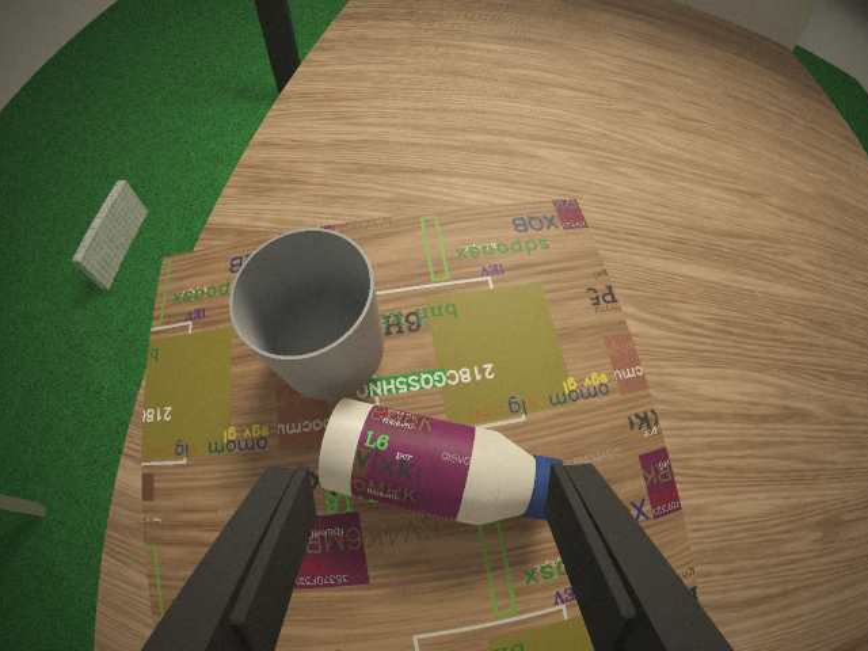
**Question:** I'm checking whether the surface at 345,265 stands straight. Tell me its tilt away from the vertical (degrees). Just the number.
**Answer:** 2

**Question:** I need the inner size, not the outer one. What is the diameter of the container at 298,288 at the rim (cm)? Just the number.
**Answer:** 6.5

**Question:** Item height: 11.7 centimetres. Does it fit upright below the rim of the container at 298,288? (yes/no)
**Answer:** No

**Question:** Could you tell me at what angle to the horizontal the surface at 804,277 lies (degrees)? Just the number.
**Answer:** 0

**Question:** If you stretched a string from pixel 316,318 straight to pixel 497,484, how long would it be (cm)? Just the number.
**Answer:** 13.9

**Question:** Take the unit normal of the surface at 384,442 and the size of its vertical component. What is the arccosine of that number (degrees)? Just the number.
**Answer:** 7

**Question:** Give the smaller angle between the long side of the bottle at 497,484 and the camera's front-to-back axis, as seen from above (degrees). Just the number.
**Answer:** 78

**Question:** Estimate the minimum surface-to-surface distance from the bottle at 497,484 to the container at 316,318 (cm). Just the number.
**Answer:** 0.9

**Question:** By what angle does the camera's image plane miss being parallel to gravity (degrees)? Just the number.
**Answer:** 64

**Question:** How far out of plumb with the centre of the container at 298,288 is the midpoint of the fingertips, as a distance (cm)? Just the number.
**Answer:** 10.7

